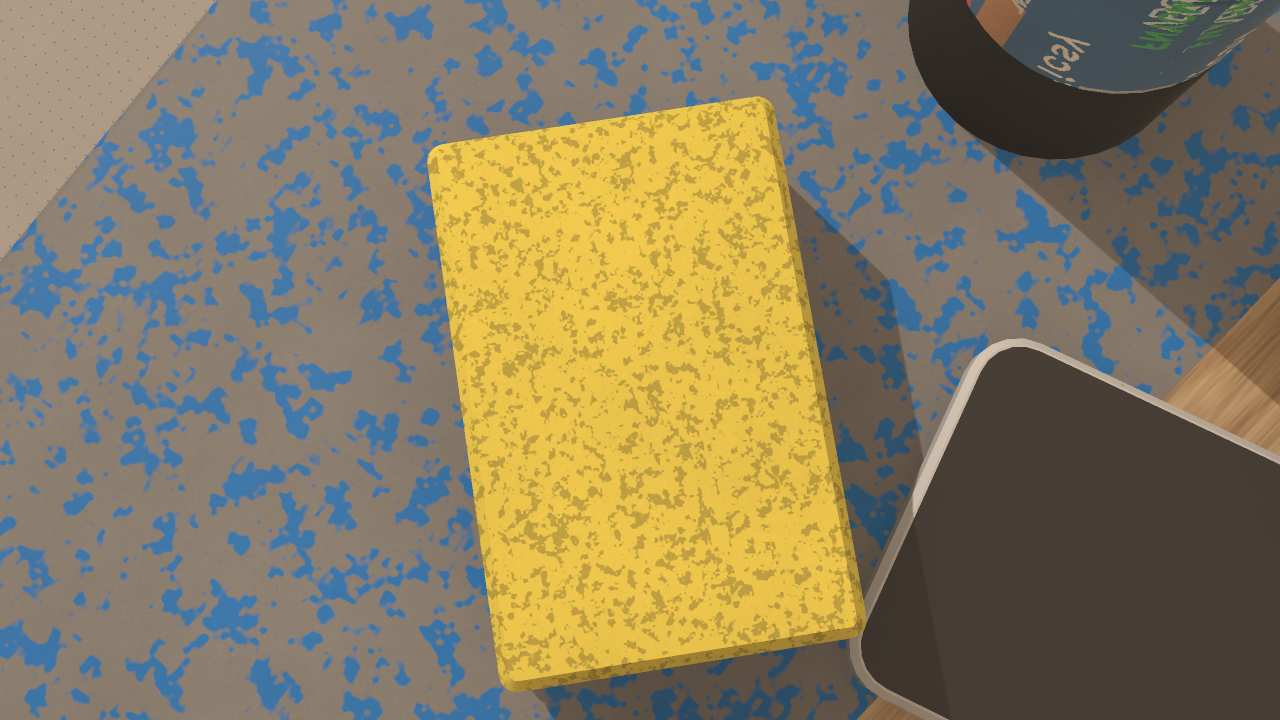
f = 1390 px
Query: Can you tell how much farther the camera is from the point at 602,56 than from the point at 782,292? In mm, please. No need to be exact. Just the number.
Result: 42
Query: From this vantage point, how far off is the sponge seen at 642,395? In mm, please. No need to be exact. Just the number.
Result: 250
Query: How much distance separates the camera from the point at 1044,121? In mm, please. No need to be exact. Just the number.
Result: 271
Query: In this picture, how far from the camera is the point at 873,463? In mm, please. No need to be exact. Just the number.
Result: 281
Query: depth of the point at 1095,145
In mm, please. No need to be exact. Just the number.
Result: 284
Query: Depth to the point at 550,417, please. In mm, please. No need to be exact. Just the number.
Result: 249
